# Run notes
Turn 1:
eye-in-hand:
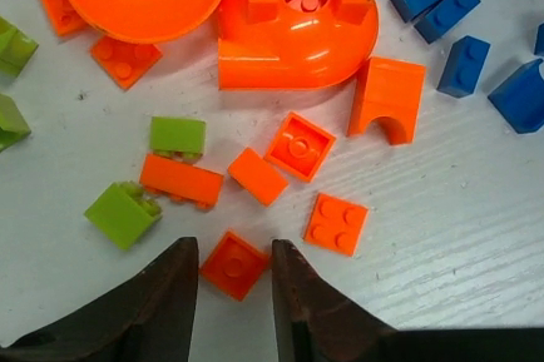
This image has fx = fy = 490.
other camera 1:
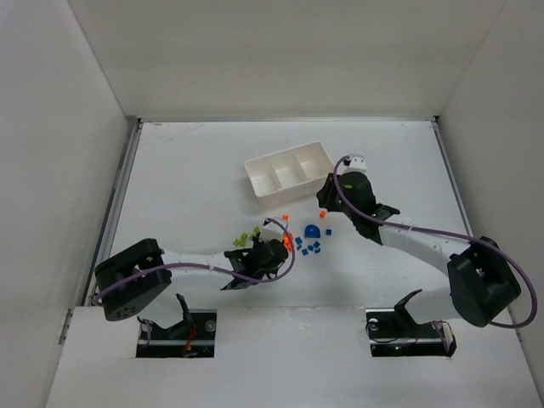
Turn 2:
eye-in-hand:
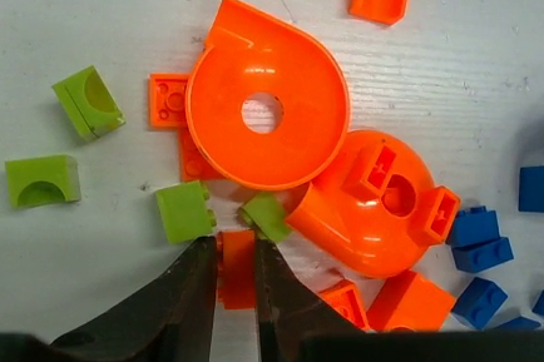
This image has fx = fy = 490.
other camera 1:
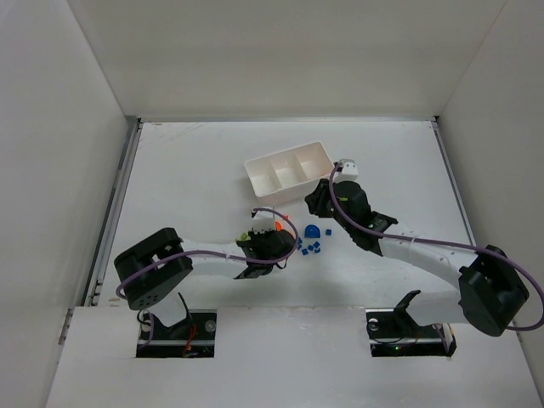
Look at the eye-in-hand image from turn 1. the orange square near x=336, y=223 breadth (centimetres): 1.7
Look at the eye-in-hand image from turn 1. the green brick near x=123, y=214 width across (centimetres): 1.7
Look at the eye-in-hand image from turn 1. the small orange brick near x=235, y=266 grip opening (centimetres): 1.6
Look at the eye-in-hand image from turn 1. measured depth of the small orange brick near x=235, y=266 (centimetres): 15.0
